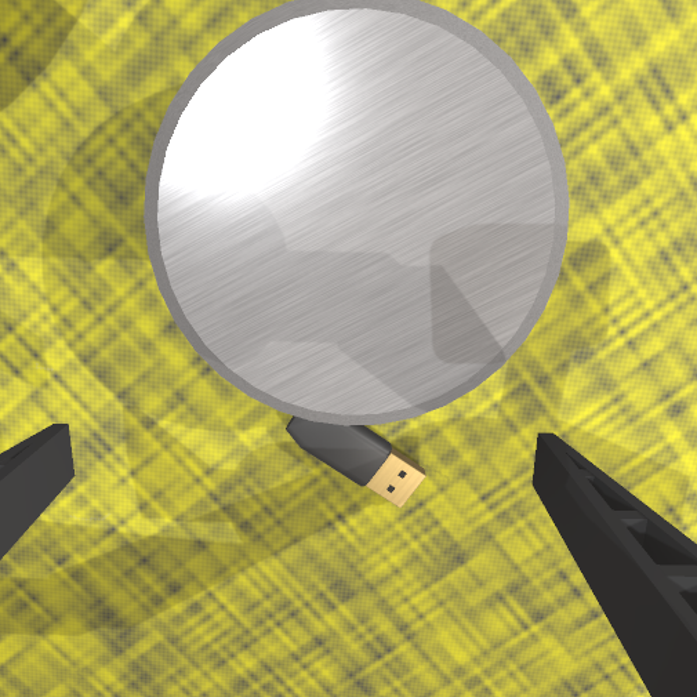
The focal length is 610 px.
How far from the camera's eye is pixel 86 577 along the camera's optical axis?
0.588 feet

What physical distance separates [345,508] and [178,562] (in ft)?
0.172

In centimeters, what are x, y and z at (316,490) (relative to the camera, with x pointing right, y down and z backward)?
(-0.9, 4.0, -17.1)

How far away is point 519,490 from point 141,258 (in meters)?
0.120

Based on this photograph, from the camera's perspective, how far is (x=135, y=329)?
0.524ft

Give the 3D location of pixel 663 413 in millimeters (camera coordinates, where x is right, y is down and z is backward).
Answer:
(85, 18, -163)

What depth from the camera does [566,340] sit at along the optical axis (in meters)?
0.159

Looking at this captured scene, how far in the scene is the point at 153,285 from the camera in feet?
0.514

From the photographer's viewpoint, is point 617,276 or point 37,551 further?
point 37,551

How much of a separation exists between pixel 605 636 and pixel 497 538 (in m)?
0.048

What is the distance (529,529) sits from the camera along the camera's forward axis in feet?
0.567

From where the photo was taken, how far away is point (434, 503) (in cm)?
17.1

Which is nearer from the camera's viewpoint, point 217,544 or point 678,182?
point 678,182

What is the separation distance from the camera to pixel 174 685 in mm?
189

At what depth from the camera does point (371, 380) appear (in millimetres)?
126
